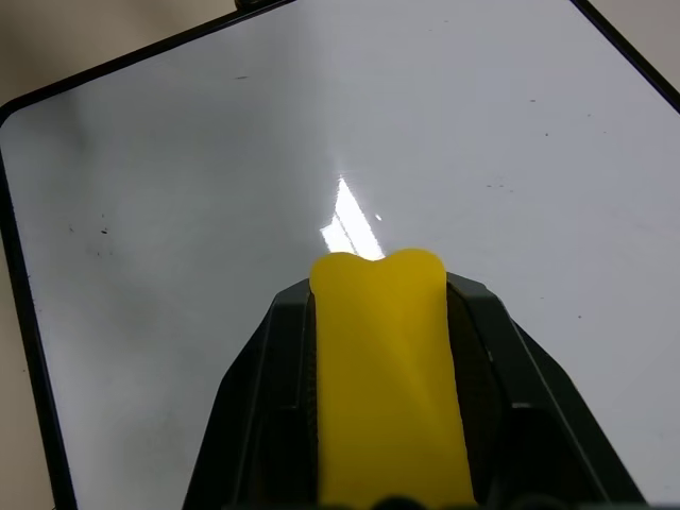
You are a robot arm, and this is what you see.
**Verify: point column 359, row 445 has smaller depth from the camera than point column 439, row 141. Answer yes or no.**
yes

**Which sits further from the lens, point column 495, row 327 or point column 524, row 264?**
point column 524, row 264

**what is distance of point column 83, row 375 to the camera
(in mm) A rough figure will do. Number only.**
105

**How far is point column 439, row 141 away from point column 83, row 375 in mm? A rough figure will do. Number only.**
119

**What is the depth value of point column 290, row 318 in mm? A rough figure will do. Number only.**
77

**At what distance from the camera does point column 388, row 343 appear in mm? A rough figure will do. Number only.**
81

